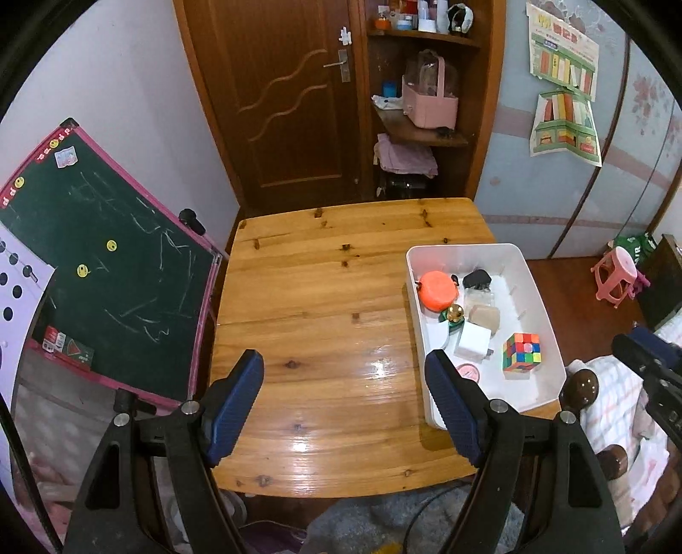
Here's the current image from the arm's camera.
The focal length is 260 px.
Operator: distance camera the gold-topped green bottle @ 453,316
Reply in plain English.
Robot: I'd estimate 16.5 inches.
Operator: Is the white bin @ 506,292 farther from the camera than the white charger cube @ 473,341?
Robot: Yes
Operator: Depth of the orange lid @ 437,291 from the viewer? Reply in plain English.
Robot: About 17.5 inches from the camera.
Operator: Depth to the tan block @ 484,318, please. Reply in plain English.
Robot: The camera is 16.4 inches from the tan block @ 484,318.
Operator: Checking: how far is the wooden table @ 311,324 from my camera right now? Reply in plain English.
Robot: 19.0 inches.
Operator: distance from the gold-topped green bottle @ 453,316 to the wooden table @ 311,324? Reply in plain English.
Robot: Somewhere around 10.1 inches.
